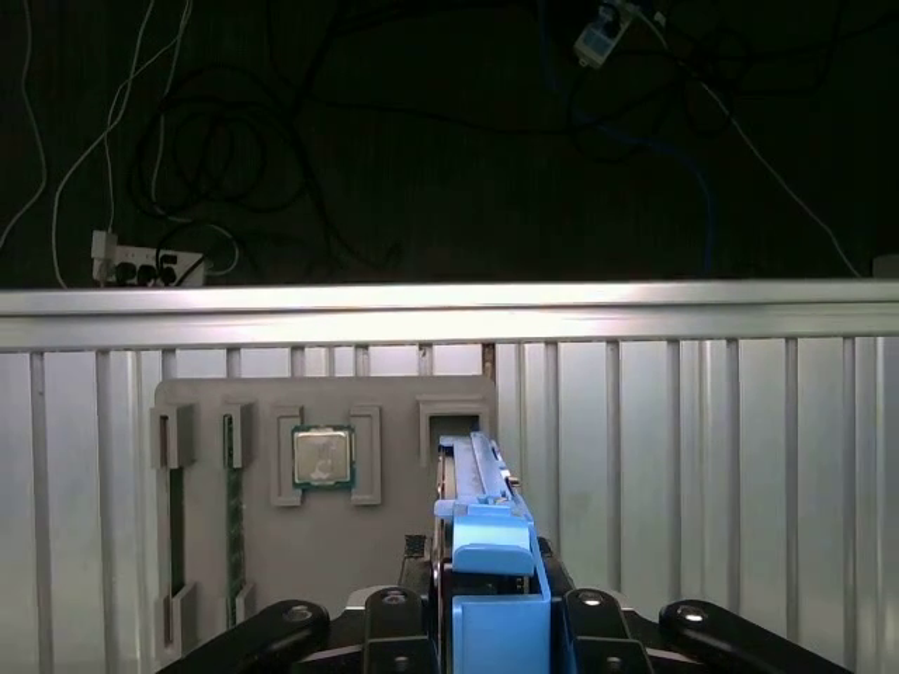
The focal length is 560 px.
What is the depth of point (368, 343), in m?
0.348
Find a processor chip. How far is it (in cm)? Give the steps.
Pixel: (323, 448)
Edges: (323, 427), (323, 487)
Apparent size = 487 − 427 = 60 px
Actual size ≈ 3.6 cm
Depth = focal length × actual size / apparent size = 560 × 3.6 / 60 = 33.6 cm
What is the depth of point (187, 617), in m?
0.322
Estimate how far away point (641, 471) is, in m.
0.358
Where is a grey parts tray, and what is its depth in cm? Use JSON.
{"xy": [250, 541], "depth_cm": 33.8}
